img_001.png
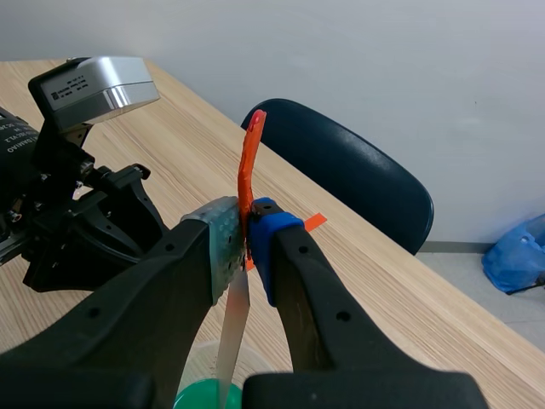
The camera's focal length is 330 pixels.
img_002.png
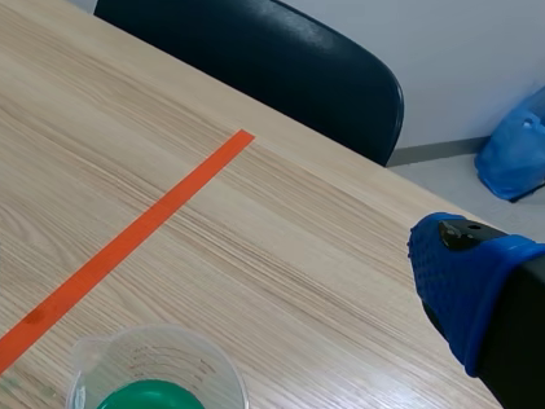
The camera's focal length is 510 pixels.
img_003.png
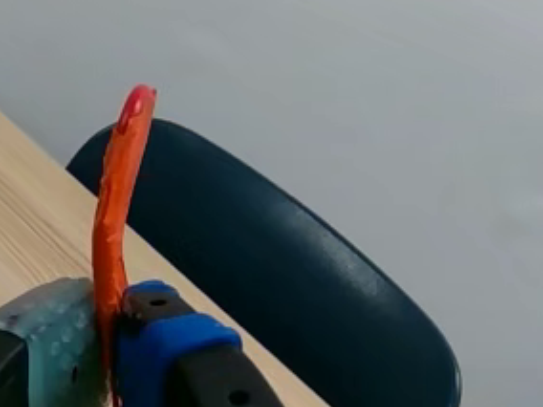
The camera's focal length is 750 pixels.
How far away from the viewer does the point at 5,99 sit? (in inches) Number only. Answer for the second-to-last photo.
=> 20.1
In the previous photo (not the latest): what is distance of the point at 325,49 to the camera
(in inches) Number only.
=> 24.5
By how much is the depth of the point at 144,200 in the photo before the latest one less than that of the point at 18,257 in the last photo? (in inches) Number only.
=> 4.6
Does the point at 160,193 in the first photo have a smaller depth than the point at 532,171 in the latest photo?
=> Yes
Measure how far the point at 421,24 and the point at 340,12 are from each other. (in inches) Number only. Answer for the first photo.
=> 9.3
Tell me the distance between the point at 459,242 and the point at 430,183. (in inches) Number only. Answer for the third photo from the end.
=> 20.3
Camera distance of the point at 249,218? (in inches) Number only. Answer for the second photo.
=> 19.0
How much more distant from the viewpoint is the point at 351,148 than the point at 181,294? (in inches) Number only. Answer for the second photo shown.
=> 8.4
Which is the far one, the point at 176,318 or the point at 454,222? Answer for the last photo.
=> point at 454,222
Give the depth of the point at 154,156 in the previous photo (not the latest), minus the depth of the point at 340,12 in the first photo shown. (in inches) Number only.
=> -13.4
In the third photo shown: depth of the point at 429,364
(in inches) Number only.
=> 24.4
